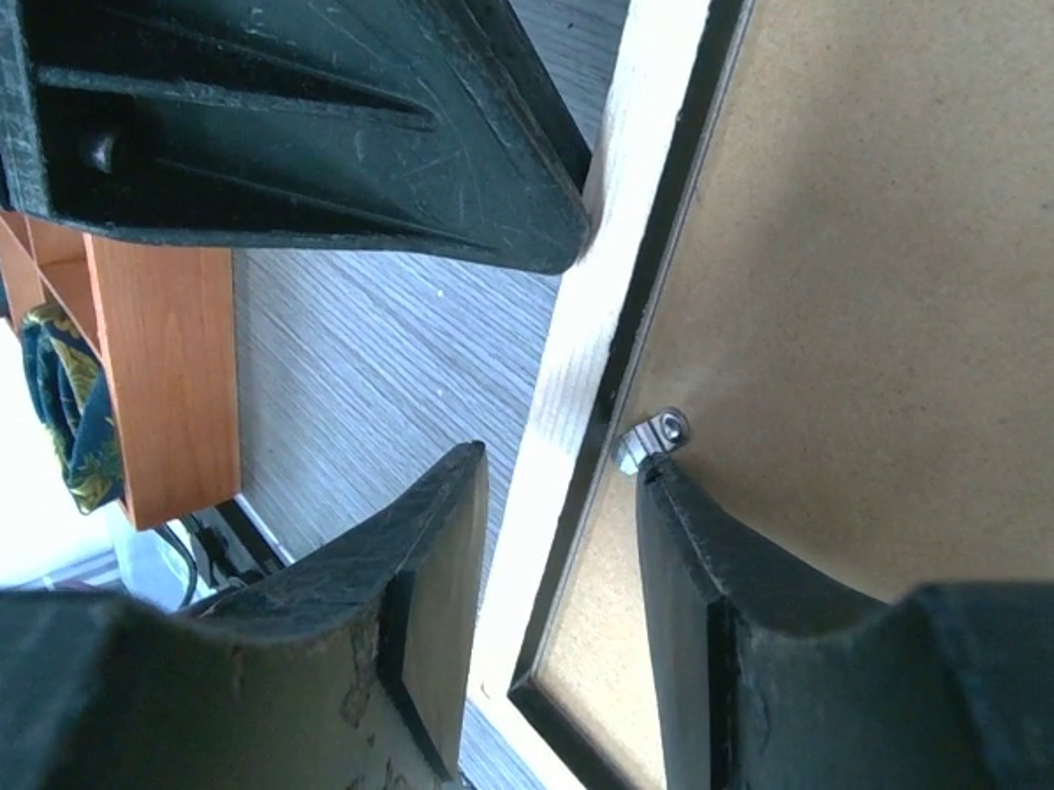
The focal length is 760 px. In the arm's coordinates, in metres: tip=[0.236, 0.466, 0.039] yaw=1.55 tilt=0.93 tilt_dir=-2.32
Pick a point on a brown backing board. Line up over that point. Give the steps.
Brown backing board: at (986, 349)
Going straight down, the gripper lands at: (591, 456)
Error right in the image ≈ 0.068 m
Error up in the image ≈ 0.034 m
Image right, in the arm's axes = (cos(yaw), sin(yaw)) = (cos(1.55), sin(1.55)) = (0.021, 1.000)
Image up, in the arm's axes = (-sin(yaw), cos(yaw)) = (-1.000, 0.021)
Move = error right · image right + error up · image up = 0.068 · (0.021, 1.000) + 0.034 · (-1.000, 0.021) = (-0.033, 0.069) m
New position = tip + move = (0.236, 0.466) + (-0.033, 0.069) = (0.203, 0.535) m
Distance to move = √((-0.033)² + 0.069²) = 0.076 m
Lined up to begin with (within 0.02 m)? 0.076 ≥ 0.02, so no
